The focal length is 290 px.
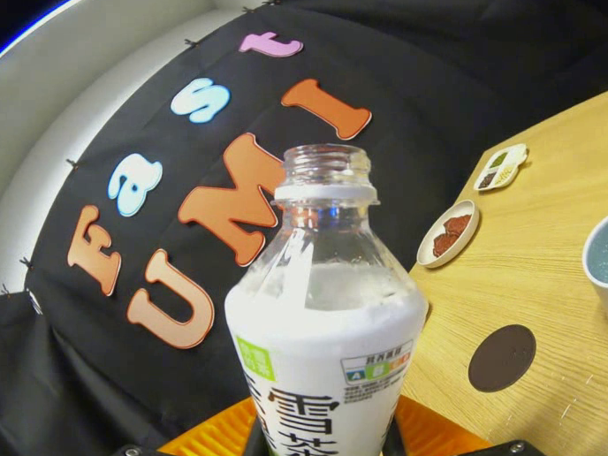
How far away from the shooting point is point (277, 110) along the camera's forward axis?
928 mm

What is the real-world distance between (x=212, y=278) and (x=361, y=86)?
36.09 inches

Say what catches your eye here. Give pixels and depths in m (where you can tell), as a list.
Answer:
- dark brown round flat coaster (502,356): 0.251 m
- booth wall (423,65): 0.948 m
- light wooden tabletop (592,402)

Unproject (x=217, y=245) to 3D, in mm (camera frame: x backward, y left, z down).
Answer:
(-849, 260, 53)

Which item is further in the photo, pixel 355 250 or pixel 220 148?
pixel 220 148

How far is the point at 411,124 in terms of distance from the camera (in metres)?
0.903

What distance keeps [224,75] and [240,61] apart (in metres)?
0.108

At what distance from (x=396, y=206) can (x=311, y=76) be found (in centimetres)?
64.8

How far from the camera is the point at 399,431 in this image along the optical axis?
0.266ft

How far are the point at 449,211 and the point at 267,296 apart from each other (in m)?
0.780

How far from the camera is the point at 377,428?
75 millimetres

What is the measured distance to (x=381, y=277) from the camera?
0.250ft

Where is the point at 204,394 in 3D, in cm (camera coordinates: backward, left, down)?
(-77.7, 35.1, 61.9)

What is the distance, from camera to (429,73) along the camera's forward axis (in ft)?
3.083

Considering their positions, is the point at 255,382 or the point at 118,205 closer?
the point at 255,382

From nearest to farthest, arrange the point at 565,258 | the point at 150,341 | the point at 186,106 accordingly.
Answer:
the point at 565,258, the point at 150,341, the point at 186,106

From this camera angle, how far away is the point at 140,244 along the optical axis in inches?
34.23

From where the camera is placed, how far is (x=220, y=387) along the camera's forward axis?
0.780 metres
